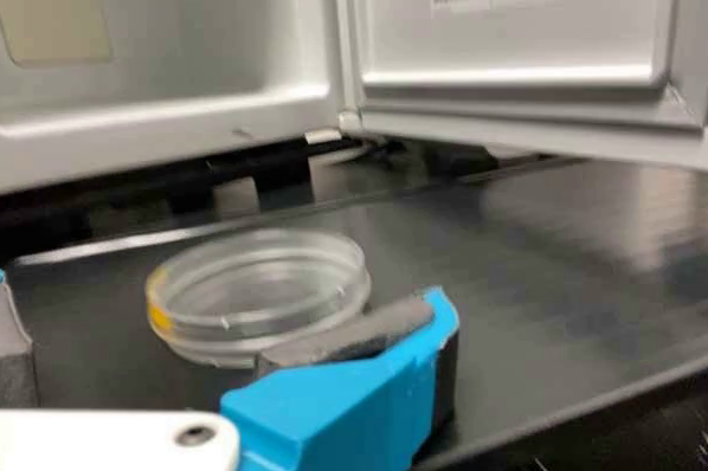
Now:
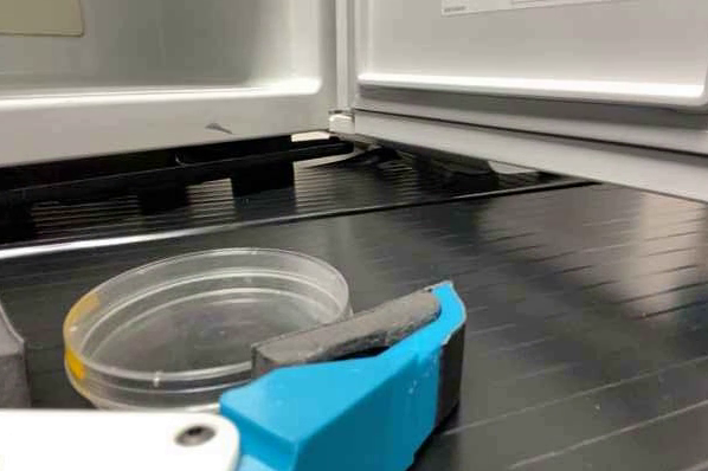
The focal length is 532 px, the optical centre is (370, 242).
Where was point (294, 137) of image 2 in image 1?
[309, 139]
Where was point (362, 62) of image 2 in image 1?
[365, 65]
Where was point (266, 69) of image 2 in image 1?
[279, 76]
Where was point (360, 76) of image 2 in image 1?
[364, 78]
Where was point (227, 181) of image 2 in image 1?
[251, 180]
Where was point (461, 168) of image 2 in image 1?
[463, 155]
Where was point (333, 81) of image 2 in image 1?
[340, 83]
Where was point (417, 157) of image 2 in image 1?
[422, 148]
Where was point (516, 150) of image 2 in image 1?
[504, 134]
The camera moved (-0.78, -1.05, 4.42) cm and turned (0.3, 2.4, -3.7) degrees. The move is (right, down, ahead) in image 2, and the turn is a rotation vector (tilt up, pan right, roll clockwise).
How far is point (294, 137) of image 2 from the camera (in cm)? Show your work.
In image 1: (309, 139)
Lens distortion: small
Without the rotation = (309, 139) rotated by (-0.3, -2.4, 3.7) degrees = (293, 137)
Shift in x = 293 − 294 = -1 px, too small to triangulate
Estimated depth ≈ 46.2 cm
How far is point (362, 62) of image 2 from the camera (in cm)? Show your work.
In image 1: (365, 65)
Lens distortion: small
Without the rotation = (365, 65) rotated by (-0.3, -2.4, 3.7) degrees = (354, 67)
Shift in x = 354 − 362 = -8 px, too small to triangulate
Estimated depth ≈ 41.8 cm
